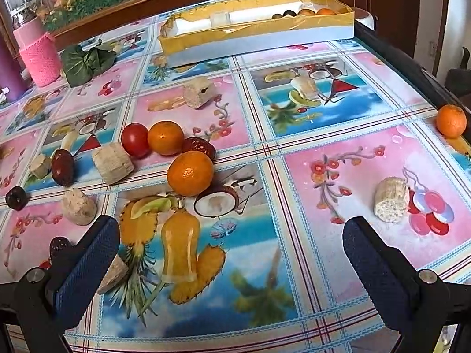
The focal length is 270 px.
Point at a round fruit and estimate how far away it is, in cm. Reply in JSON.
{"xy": [190, 173], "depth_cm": 18.9}
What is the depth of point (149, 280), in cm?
15.6
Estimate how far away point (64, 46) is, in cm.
121.0
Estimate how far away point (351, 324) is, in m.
0.109
